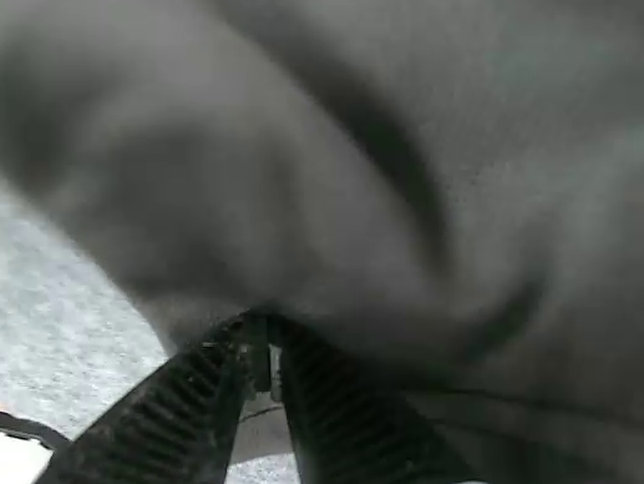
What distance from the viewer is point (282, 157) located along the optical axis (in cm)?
11.5

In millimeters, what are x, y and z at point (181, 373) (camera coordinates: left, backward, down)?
(27, -107, 25)

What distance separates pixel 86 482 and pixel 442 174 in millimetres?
80

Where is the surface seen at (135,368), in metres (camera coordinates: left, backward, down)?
(0.060, -0.179, 0.041)

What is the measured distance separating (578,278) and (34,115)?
0.389 feet

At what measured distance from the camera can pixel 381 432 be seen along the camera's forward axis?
9.4cm

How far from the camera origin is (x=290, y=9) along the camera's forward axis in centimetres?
9.6

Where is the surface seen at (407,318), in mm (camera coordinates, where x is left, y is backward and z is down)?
(-20, -132, 18)

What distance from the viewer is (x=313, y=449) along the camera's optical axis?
0.305ft

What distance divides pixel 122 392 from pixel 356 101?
13.7cm

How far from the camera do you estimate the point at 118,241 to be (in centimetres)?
14.0

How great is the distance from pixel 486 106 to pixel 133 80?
0.066m

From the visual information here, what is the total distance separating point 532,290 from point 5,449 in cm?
21.4

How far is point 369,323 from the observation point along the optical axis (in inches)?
5.33

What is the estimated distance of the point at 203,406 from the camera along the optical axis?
10.0cm

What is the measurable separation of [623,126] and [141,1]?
0.281 ft

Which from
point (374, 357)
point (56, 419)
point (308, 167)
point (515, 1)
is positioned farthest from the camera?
point (56, 419)

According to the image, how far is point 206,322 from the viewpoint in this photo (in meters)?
0.150

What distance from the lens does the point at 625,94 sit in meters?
0.095

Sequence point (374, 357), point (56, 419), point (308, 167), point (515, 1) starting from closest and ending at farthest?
point (515, 1)
point (308, 167)
point (374, 357)
point (56, 419)

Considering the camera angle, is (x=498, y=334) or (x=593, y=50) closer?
(x=593, y=50)

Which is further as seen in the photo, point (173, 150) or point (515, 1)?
point (173, 150)

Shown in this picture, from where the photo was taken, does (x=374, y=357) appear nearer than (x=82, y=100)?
No
